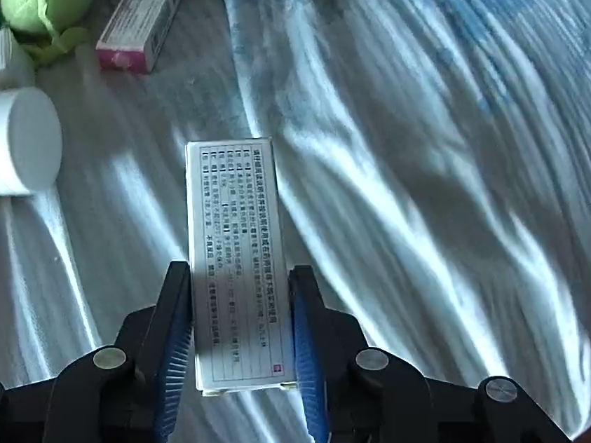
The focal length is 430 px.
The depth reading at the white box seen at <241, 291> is 10.8 cm.
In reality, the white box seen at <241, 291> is 2.5 cm wide.
